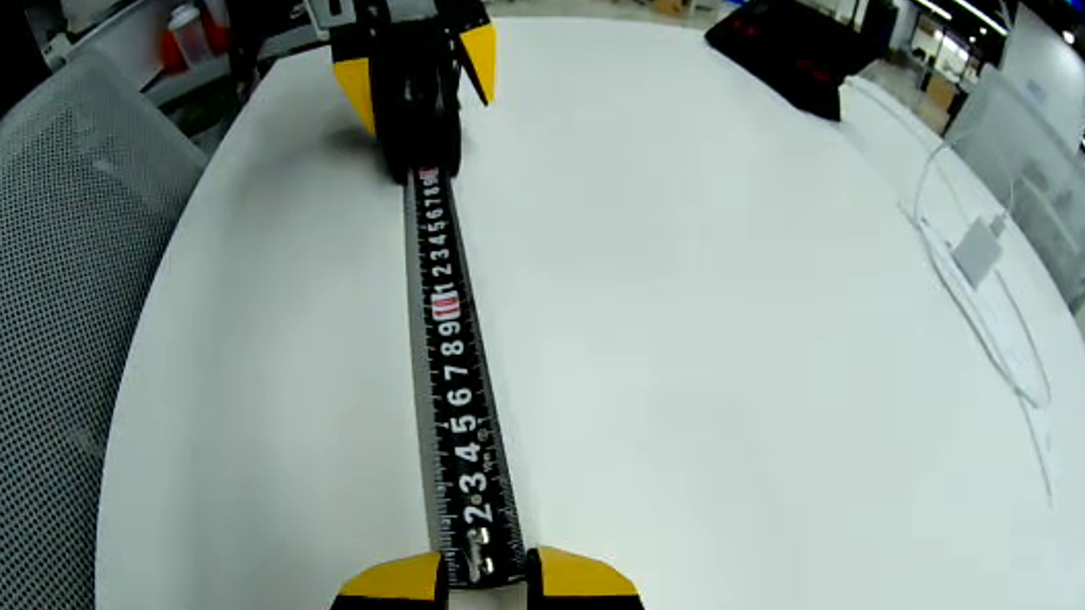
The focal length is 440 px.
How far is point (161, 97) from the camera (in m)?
0.814
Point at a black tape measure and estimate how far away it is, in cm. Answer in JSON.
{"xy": [480, 543], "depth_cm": 11.7}
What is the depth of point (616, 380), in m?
0.165
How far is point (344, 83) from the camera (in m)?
0.217
